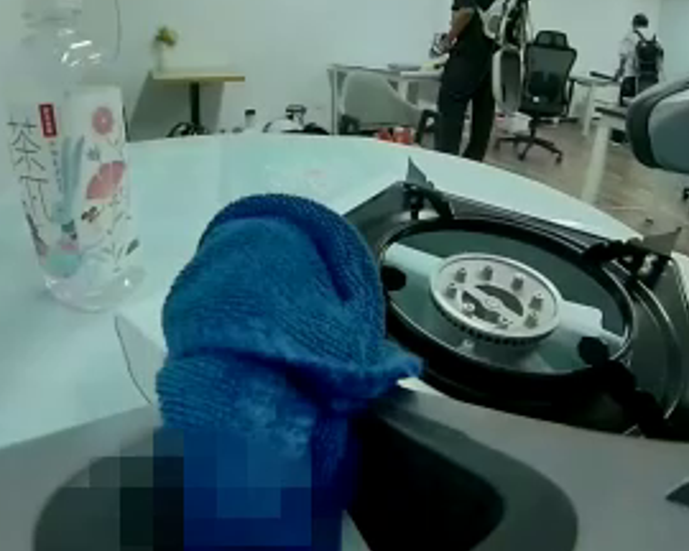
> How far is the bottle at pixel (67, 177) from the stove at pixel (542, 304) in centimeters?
28.6 cm
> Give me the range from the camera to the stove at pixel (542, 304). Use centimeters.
18.8 cm
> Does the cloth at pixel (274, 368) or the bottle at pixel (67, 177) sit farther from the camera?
The bottle
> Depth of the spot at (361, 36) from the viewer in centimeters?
288.0 cm
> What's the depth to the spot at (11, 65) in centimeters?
16.4 cm
